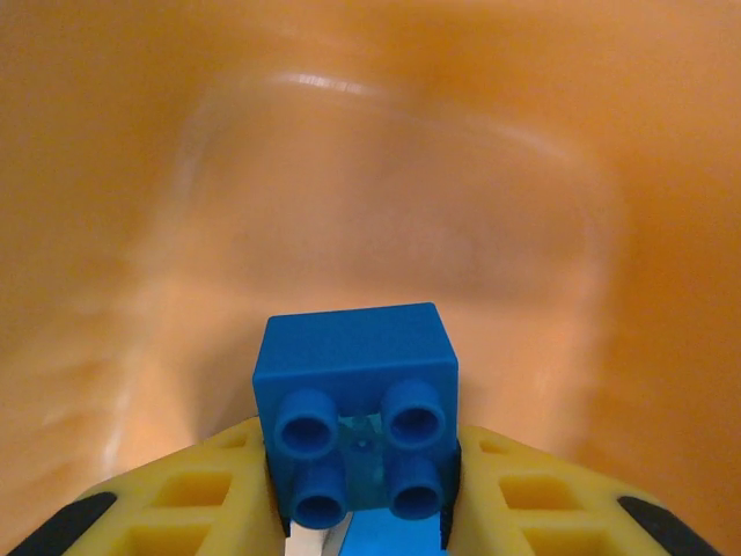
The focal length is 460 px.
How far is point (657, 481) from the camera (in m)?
0.104
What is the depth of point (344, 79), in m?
0.135
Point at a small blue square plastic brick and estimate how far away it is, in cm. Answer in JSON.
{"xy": [356, 387], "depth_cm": 7.1}
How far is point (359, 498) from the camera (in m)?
0.079
